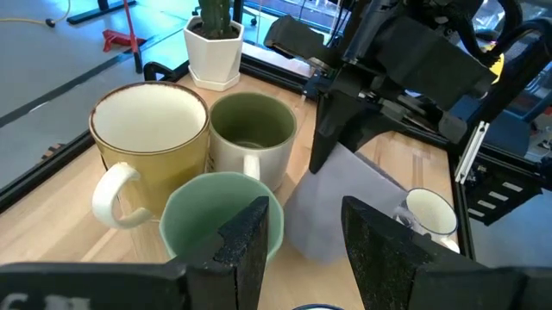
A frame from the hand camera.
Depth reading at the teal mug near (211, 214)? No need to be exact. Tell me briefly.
Around 26 centimetres.
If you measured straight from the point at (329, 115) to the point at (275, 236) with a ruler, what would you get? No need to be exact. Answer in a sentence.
They're about 11 centimetres apart.
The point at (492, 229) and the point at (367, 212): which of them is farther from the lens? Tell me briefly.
Probably the point at (492, 229).
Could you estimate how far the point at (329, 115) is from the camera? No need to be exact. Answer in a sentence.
I'd estimate 24 centimetres.
